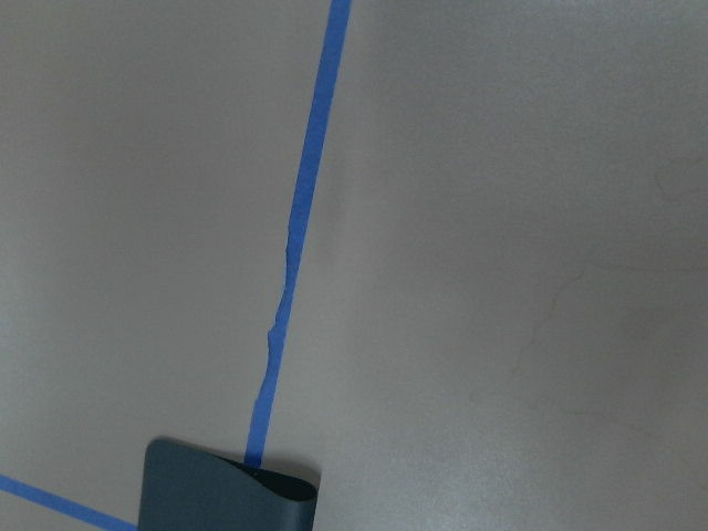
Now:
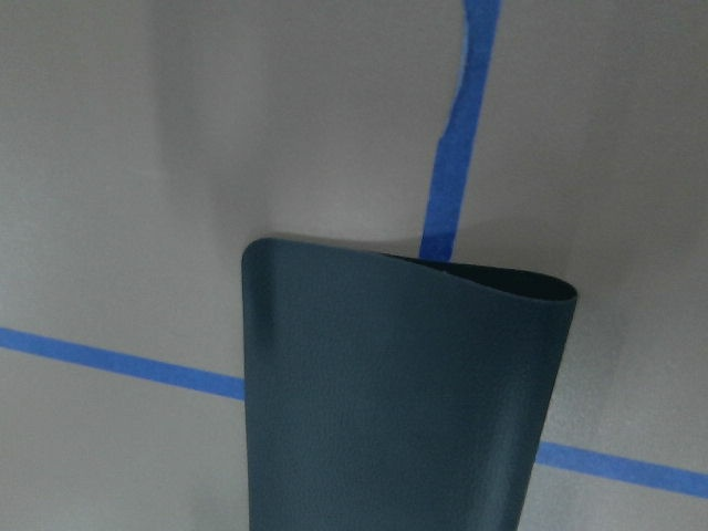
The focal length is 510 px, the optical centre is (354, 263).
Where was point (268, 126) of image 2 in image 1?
[171, 380]
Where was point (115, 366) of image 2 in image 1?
[60, 507]
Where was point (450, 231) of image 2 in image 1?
[260, 450]
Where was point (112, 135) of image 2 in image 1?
[89, 371]
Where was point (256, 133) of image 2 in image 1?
[164, 382]
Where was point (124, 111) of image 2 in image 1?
[98, 360]
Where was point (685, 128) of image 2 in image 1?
[370, 414]
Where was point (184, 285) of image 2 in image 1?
[112, 460]
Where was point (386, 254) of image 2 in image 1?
[224, 459]
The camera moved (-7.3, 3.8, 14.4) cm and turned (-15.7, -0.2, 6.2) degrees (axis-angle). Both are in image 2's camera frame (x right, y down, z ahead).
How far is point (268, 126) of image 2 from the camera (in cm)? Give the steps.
Same point in image 1: (171, 380)
Lens distortion: small
Without the rotation = (171, 380) rotated by (15.7, 0.2, -6.2) degrees = (184, 257)
Disparity in y = 257 - 126 = 131 px
Pixels from centre = 257 - 263 = -6 px
Depth = (focal length · move down - pixels from centre · move ahead) / disparity = (510 · 3.8 - (-6) · 14.4) / 131 = (1938 - (-86.4)) / 131 = 2024.4 / 131 = 15.5 cm
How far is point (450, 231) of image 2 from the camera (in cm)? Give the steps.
Same point in image 1: (260, 450)
Lens distortion: small
Without the rotation = (260, 450) rotated by (15.7, 0.2, -6.2) degrees = (280, 311)
Disparity in x = 280 - 450 = -170 px
Pixels from centre = 280 - 354 = -74 px
Depth = (focal length · move right - pixels from centre · move ahead) / disparity = (510 · (-7.3) - (-74) · 14.4) / (-170) = (-3723 - (-1065.6)) / (-170) = -2657.4 / (-170) = 15.6 cm
